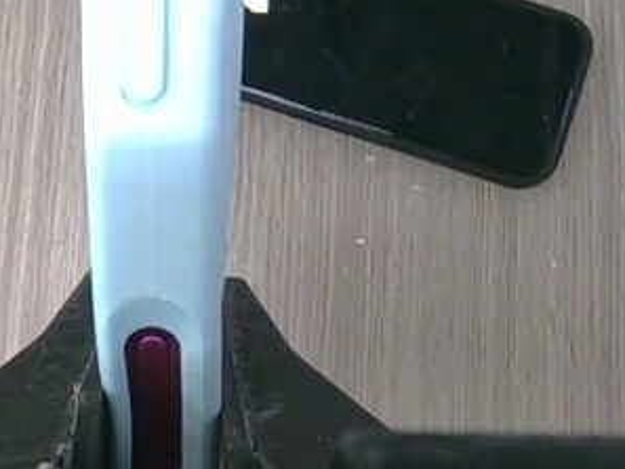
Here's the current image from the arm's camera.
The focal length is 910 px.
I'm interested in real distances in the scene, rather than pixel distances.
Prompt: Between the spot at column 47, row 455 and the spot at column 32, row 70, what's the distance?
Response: approx. 0.34 metres

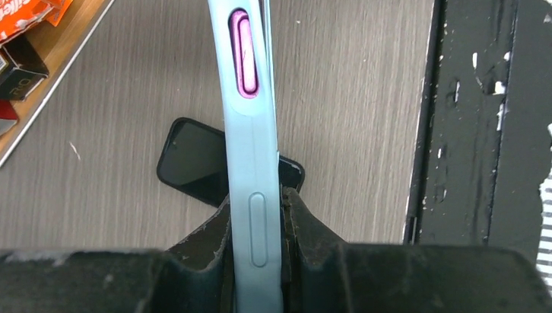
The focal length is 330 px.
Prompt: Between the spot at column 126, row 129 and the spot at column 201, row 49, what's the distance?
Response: approx. 0.12 metres

